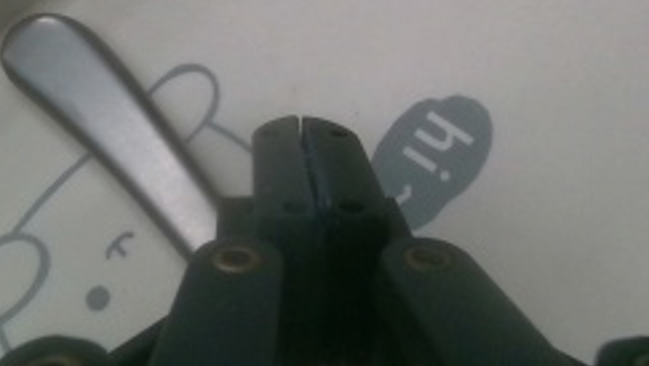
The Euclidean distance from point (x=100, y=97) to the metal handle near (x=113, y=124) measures 0.2 inches.
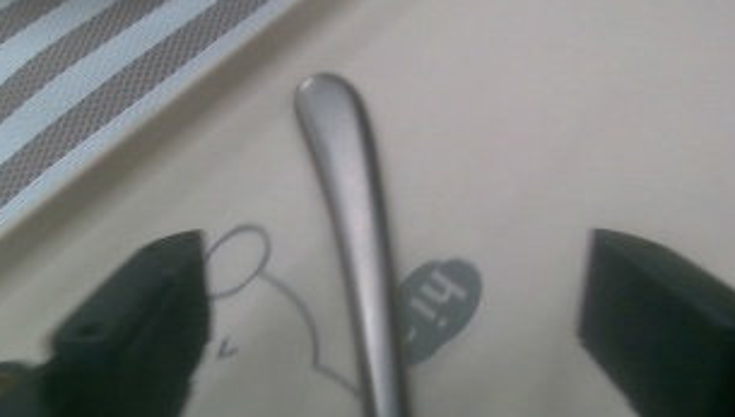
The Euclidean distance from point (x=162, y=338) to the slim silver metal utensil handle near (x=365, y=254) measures 2.6 inches.
